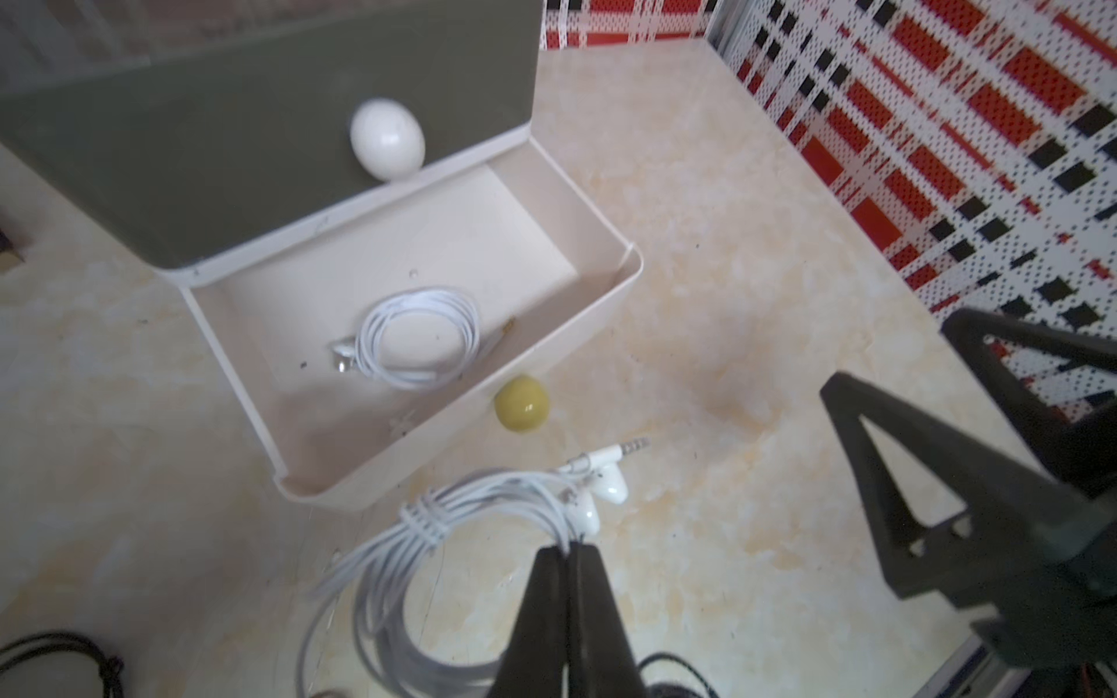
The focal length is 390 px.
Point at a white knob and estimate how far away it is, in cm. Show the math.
Position in the image: (386, 132)
Edge pixels: (353, 150), (420, 127)
Apparent size = sqrt((420 - 353)^2 + (150 - 127)^2) = 71 px
Real size ≈ 2.8 cm
Distance from the camera = focal length * real size / apparent size = 390 * 2.8 / 71 = 15.4 cm
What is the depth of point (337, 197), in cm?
18.2
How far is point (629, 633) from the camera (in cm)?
26.2
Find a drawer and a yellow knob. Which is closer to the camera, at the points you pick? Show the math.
Drawer: at (502, 234), depth ≈ 27.9 cm
Yellow knob: at (521, 403), depth ≈ 19.7 cm
Compare the depths: 19.7 < 27.9
Answer: yellow knob
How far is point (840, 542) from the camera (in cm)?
31.4
